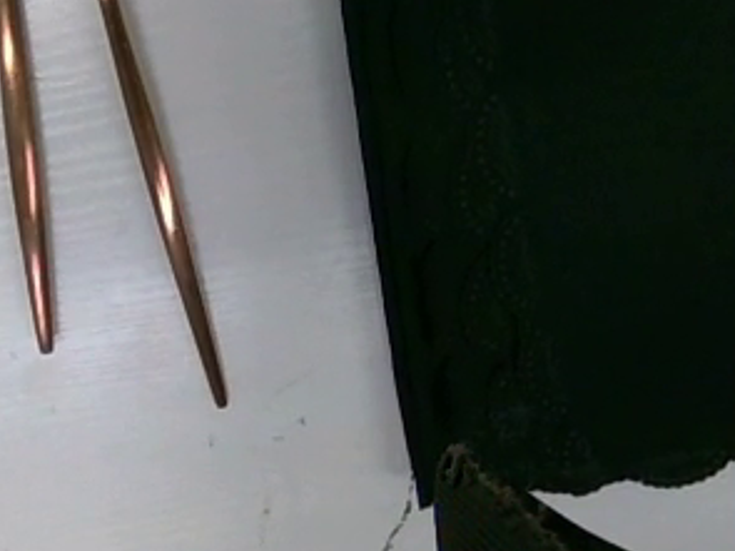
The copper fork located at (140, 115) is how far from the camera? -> Roughly 27.6 centimeters.
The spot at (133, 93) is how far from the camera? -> Roughly 27.3 centimeters.
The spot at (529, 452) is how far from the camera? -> Roughly 33.6 centimeters.
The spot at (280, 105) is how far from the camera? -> Roughly 28.6 centimeters.
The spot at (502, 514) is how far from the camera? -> Roughly 11.8 centimeters.
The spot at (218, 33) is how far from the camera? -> Roughly 27.5 centimeters.
